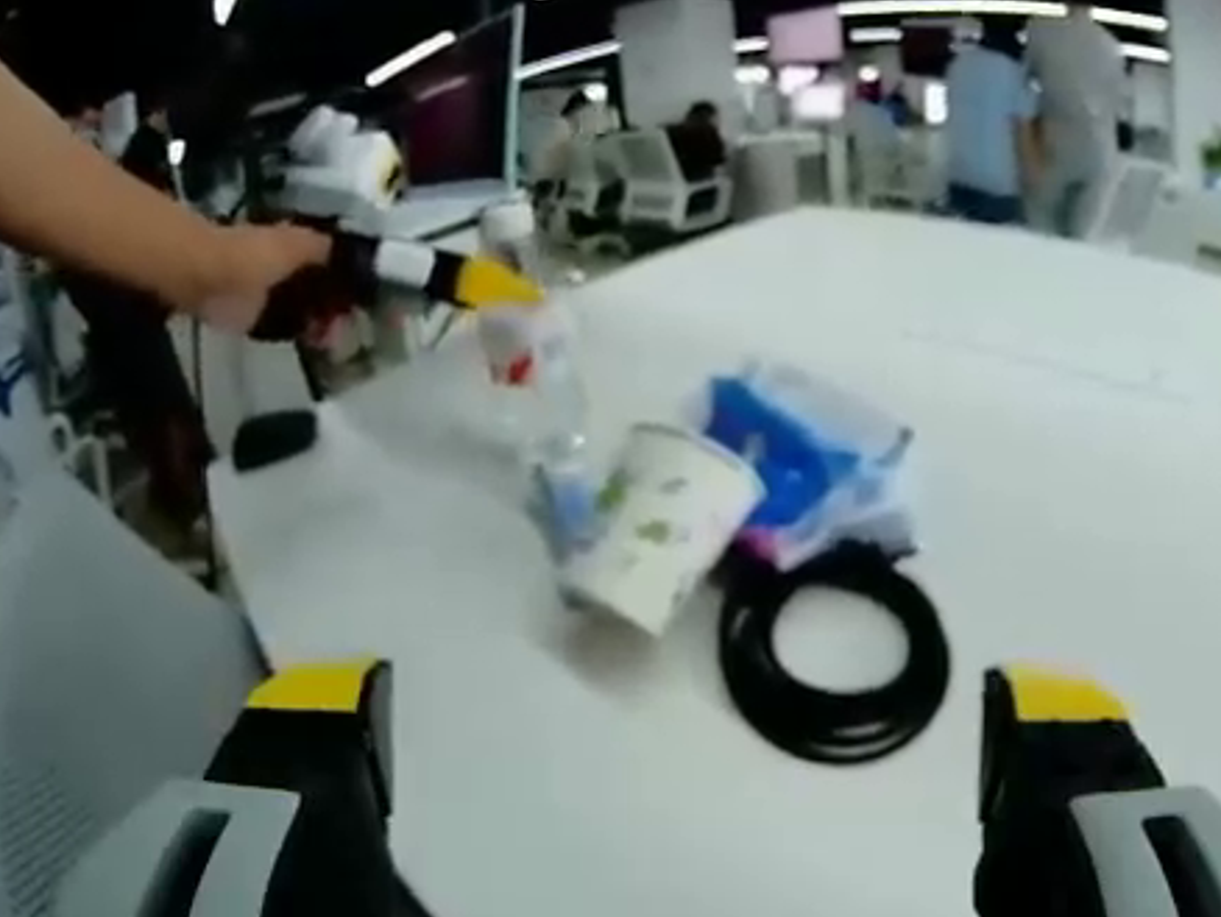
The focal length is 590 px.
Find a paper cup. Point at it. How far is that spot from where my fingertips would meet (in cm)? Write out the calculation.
Where the fingertips would meet: at (723, 652), depth ≈ 12.8 cm
Paper cup: at (678, 497), depth ≈ 24.4 cm
Forward = object depth - fingertip depth = 24.4 - 12.8 = 11.6 cm
Right of the fingertips ≈ -1.0 cm
Down from the fingertips ≈ -2.0 cm
Distance = √(forward² + right² + down²) = √(11.6² + (-1.0)² + (-2.0)²) = 11.8 cm
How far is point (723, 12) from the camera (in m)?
4.867
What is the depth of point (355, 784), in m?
0.064
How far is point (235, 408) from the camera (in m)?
1.428
